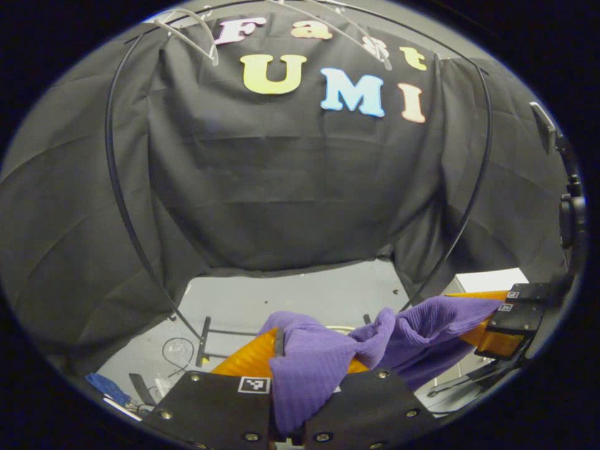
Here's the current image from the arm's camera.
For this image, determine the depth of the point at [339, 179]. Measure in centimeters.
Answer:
105.4
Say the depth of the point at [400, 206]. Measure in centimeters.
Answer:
123.5
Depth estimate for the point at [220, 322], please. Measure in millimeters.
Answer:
1006
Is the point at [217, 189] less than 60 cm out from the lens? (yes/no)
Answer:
No.
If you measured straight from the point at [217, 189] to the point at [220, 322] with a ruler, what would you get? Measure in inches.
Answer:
35.6
